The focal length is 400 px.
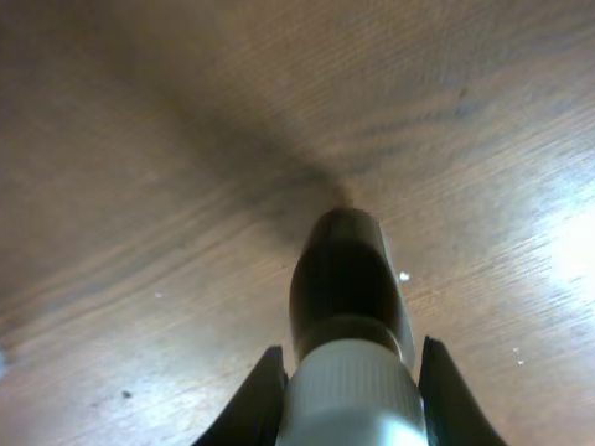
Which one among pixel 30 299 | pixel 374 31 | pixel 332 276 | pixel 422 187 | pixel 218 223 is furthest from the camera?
pixel 30 299

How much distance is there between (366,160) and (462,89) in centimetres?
5.0

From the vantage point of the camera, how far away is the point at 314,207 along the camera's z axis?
192 mm

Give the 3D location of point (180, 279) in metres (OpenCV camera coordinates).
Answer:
(-0.061, 0.030, 0.218)

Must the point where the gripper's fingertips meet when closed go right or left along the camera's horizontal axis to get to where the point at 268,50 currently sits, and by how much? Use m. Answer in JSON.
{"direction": "left", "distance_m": 0.019}

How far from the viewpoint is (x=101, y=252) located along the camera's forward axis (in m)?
0.22

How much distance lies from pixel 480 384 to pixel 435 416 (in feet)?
0.63

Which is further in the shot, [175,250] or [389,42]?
[175,250]

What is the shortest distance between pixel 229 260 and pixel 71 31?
12.2 cm

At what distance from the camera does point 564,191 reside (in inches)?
6.78

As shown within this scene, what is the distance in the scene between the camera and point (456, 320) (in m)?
0.21

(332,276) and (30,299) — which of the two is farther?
(30,299)

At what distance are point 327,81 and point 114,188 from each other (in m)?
0.12

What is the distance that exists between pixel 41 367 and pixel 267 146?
0.20 meters

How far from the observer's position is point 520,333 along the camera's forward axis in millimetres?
205

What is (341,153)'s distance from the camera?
7.07 inches

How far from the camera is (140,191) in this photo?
7.89 inches

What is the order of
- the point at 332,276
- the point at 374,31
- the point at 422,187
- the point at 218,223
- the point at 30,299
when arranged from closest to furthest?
the point at 332,276 < the point at 374,31 < the point at 422,187 < the point at 218,223 < the point at 30,299

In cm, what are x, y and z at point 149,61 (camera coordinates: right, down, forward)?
(-6.2, -6.9, 17.6)

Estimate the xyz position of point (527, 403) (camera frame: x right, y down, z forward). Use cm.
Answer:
(13.4, 10.5, 22.3)

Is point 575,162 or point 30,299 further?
point 30,299

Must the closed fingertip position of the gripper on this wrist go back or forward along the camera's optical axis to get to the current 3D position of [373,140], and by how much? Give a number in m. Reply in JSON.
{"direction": "forward", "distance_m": 0.081}

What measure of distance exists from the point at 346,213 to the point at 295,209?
2.6 centimetres

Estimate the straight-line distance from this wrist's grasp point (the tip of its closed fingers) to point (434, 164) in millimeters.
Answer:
115

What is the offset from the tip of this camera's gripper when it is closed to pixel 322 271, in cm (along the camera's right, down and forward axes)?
(-0.1, -2.2, 1.0)

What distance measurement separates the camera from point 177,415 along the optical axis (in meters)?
0.26

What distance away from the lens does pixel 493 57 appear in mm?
156
